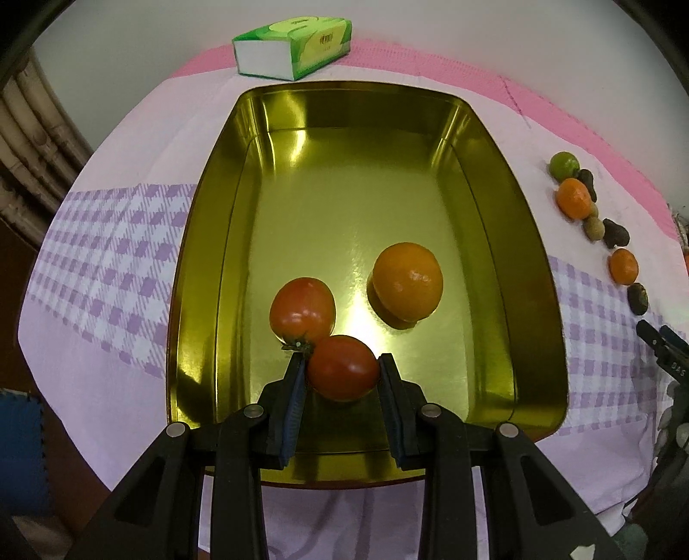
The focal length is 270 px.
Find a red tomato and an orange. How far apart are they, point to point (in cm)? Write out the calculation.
Red tomato: at (343, 368), depth ≈ 10.6 cm
Orange: at (407, 285), depth ≈ 12.0 cm
Gap in the image plane ≈ 4.5 cm
Depth gap = 12.0 - 10.6 = 1.4 cm
Distance = √(gap in the image plane² + depth gap²) = √(4.5² + 1.4²) = 4.7 cm
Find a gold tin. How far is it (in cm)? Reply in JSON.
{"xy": [202, 275], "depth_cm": 11.9}
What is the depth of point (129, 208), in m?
0.16
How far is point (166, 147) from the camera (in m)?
0.19
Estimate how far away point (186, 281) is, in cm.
10.3
